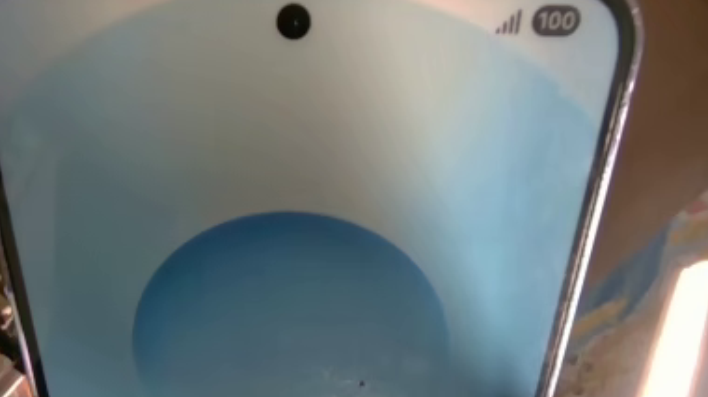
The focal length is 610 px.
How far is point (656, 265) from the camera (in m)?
2.763
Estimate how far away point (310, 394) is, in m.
0.085
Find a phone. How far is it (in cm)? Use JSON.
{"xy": [297, 142], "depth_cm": 7.0}
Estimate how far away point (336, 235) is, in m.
0.075
